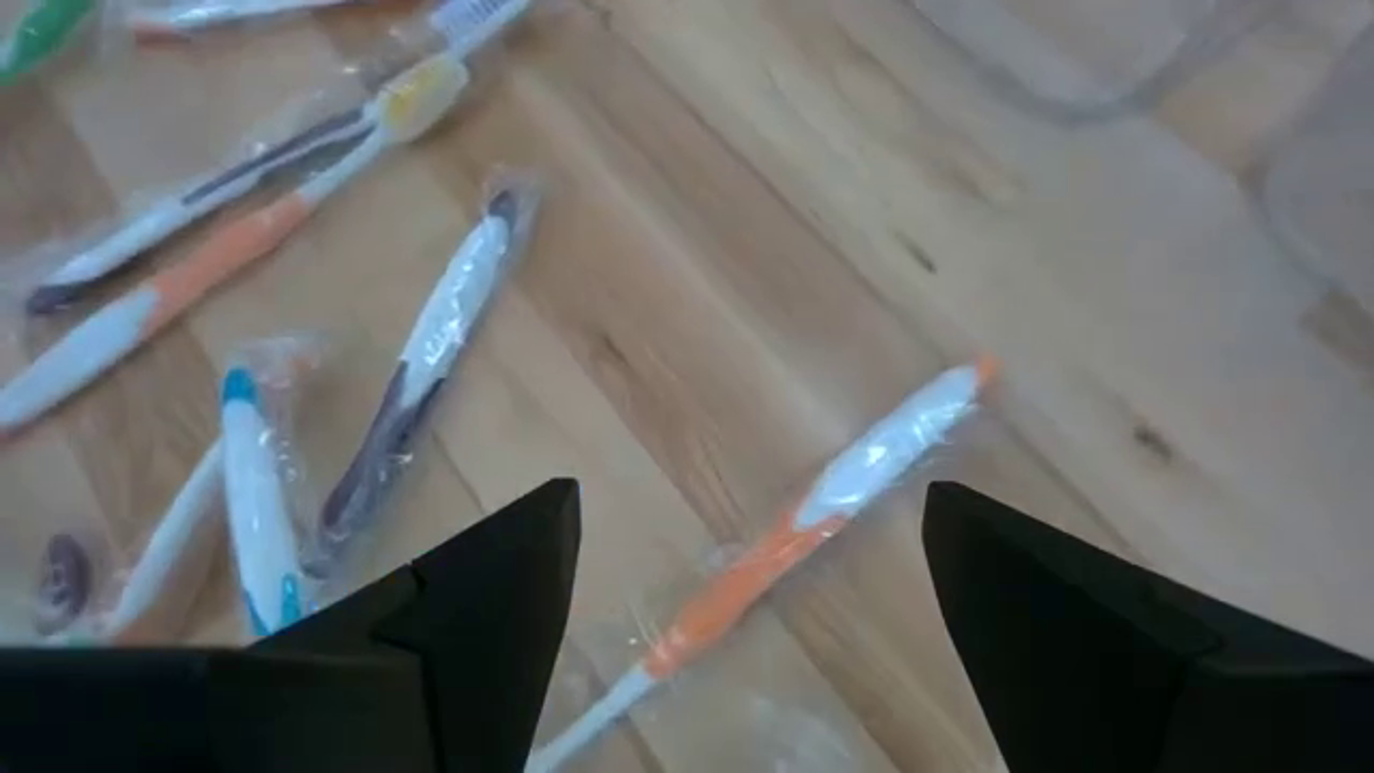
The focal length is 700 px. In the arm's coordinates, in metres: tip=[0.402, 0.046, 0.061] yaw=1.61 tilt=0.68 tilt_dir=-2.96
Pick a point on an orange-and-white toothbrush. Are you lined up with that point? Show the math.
Orange-and-white toothbrush: pixel (806, 535)
Spot straight below the gripper: (762, 547)
Gap right in the image ≈ 0.011 m
Gap up in the image ≈ 0.003 m
Image right, in the arm's axes = (cos(yaw), sin(yaw)) = (cos(1.61), sin(1.61)) = (-0.039, 0.999)
Image up, in the arm's axes = (-sin(yaw), cos(yaw)) = (-0.999, -0.039)
Move = gap right × image right + gap up × image up = 0.011 × (-0.039, 0.999) + 0.003 × (-0.999, -0.039) = (-0.003, 0.011) m
Goal = tip + move = (0.402, 0.046) + (-0.003, 0.011) = (0.399, 0.057) m
Distance to move = √((-0.003)² + 0.011²) = 0.011 m
Lined up (within 0.02 m)? 0.011 < 0.02, so yes
